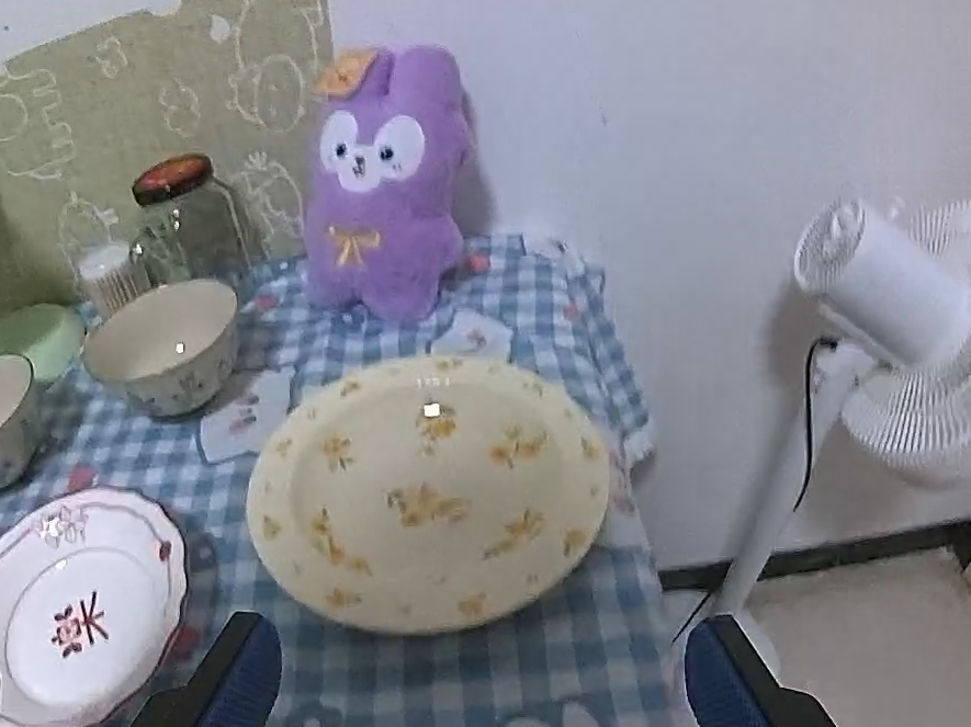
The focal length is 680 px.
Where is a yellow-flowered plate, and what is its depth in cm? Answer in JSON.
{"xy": [421, 495], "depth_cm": 40.2}
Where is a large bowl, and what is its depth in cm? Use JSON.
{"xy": [147, 347], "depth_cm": 47.9}
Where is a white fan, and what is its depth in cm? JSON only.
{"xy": [952, 372], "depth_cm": 47.0}
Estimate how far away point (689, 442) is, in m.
0.85
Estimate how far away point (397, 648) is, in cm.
33.6
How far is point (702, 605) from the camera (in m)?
1.11
